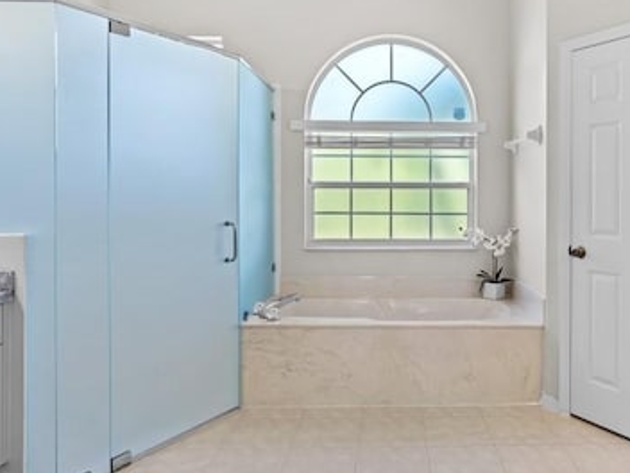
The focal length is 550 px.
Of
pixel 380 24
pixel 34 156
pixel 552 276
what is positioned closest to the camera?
pixel 34 156

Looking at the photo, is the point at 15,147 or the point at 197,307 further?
the point at 197,307

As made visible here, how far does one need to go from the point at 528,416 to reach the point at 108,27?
9.48 ft

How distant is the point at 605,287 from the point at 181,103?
94.4 inches

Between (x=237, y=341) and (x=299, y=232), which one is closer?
(x=237, y=341)

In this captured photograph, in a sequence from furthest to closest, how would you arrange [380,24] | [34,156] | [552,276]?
[380,24] → [552,276] → [34,156]

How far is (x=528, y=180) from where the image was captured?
3452mm

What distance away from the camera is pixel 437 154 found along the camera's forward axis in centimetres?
414

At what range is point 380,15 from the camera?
157 inches

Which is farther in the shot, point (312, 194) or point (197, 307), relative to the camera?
point (312, 194)

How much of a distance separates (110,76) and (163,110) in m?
0.30

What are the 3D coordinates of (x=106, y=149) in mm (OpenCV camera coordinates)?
(-906, -397, 2613)

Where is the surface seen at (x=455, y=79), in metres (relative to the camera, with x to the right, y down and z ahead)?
(1.09, -1.21, 4.03)

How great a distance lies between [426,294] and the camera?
4.07 meters

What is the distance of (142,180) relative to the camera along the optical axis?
2.77m

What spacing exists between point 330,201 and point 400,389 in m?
1.63

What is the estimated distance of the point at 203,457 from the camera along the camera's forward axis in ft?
9.23

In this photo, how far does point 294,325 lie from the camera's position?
332 centimetres

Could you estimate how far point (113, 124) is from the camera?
263 centimetres

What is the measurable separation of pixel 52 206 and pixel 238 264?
1.15 m

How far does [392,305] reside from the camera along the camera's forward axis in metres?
3.99

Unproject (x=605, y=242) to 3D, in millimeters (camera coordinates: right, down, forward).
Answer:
(1515, 37, 2641)

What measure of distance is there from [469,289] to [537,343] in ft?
3.34
